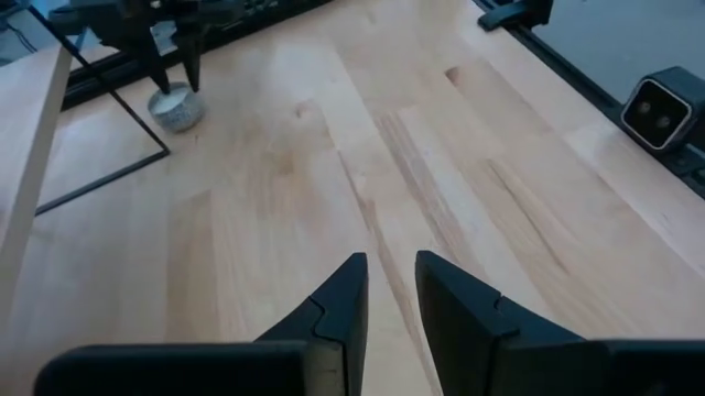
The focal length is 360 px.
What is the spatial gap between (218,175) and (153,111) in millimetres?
125

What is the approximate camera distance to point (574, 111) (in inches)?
12.80

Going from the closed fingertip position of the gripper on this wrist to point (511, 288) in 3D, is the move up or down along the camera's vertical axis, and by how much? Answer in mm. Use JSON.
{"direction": "down", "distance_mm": 43}

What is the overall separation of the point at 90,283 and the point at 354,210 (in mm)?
265

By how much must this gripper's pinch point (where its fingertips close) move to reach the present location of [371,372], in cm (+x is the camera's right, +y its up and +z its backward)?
(0.1, -9.7, -13.2)

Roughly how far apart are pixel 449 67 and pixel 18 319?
505 mm

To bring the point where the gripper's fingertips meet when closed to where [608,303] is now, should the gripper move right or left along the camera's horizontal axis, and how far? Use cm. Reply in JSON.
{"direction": "right", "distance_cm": 15.6}

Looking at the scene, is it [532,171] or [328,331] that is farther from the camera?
[532,171]

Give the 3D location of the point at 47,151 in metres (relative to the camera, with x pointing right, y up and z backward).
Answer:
(-0.205, 0.034, -0.235)

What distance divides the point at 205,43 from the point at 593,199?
0.544 m

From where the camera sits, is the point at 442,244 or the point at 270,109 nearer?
the point at 442,244

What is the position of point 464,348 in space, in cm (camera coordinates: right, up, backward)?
(2.1, -2.9, -7.0)

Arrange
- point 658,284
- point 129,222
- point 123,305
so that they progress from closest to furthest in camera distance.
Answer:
point 658,284 < point 123,305 < point 129,222

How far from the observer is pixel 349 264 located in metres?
0.094

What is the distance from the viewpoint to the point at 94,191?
1.369 feet

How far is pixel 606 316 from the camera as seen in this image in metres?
0.228

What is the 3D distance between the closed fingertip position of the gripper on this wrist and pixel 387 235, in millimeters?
189

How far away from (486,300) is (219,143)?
0.399 m

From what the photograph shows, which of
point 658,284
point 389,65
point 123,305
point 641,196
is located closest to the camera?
point 658,284

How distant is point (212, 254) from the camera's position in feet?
1.075

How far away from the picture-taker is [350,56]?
1.481 ft

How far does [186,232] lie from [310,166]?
0.451ft

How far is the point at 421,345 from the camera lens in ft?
0.799

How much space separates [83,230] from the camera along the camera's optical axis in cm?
38.6

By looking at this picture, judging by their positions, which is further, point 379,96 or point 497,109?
point 379,96

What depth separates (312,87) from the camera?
17.08 inches

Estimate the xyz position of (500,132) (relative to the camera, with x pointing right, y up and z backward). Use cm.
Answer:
(13.5, 6.4, -33.1)
